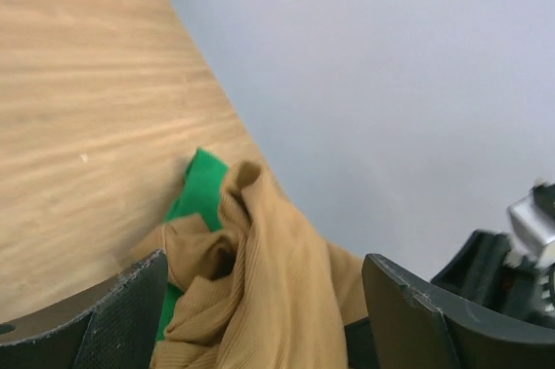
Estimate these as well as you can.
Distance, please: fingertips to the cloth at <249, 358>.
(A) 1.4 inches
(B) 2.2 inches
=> B
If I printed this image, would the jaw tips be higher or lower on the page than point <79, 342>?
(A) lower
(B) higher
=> B
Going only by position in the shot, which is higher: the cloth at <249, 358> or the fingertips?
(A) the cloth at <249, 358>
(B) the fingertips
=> B
